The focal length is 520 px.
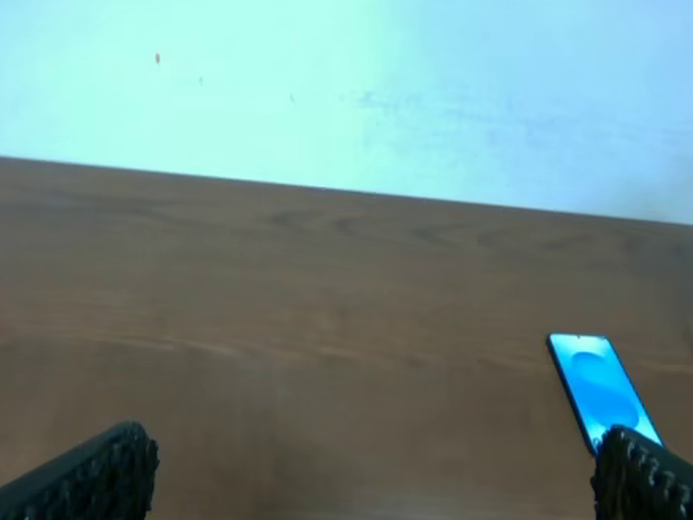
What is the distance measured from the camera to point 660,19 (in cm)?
66.2

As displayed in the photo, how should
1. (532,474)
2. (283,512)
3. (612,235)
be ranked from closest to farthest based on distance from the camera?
(283,512)
(532,474)
(612,235)

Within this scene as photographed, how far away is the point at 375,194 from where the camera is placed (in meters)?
0.794

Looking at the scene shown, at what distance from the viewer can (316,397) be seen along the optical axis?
0.478 metres

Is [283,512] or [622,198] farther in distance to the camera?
[622,198]

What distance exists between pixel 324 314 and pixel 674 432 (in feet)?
1.235

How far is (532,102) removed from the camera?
721 millimetres

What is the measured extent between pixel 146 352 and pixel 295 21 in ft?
1.420

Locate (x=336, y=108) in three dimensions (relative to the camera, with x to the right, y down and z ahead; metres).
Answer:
(-0.012, -0.209, 0.718)

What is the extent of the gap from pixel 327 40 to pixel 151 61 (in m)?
0.226

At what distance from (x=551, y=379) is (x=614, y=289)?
0.220 meters

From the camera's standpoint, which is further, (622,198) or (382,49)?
(622,198)

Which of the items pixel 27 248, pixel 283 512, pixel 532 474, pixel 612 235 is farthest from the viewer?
pixel 612 235

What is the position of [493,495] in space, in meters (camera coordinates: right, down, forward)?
(0.123, 0.196, 0.415)

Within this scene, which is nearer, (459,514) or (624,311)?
(459,514)

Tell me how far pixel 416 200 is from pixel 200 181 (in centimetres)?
32.1

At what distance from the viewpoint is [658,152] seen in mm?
777

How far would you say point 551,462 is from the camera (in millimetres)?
445

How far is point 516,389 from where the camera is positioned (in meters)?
0.509

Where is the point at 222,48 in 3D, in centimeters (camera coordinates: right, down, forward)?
(-15.6, -26.8, 66.8)

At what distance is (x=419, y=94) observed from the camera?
708mm

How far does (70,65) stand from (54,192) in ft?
0.533

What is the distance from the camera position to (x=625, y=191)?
2.677 ft
